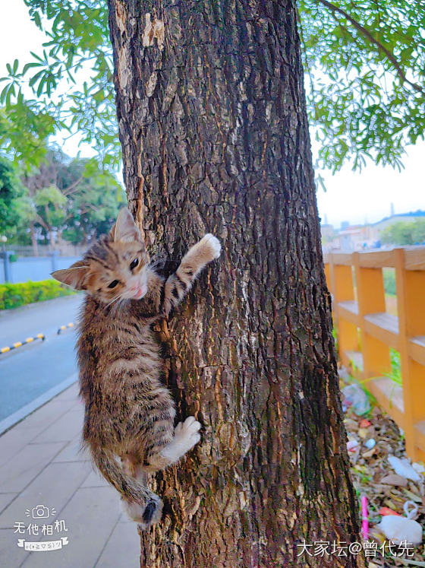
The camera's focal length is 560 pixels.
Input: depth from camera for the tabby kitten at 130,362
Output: The distance between the lens and the tabby kitten at 130,362 is 56.2 cm.
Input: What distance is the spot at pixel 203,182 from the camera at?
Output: The range from the camera to the spot at pixel 203,182 is 51.4 cm.
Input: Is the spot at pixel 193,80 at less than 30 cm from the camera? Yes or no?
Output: No.
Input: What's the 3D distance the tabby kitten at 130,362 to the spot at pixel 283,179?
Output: Taking depth into account, the tabby kitten at 130,362 and the spot at pixel 283,179 are 23.3 cm apart.
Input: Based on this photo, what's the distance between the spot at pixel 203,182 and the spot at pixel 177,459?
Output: distance from the spot at pixel 203,182 to the spot at pixel 177,459 is roughly 26.0 cm
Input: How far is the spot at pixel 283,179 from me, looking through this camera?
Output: The estimated depth of the spot at pixel 283,179 from the camera is 51.5 cm.
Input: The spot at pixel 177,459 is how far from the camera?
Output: The estimated depth of the spot at pixel 177,459 from the camera is 52.8 cm.
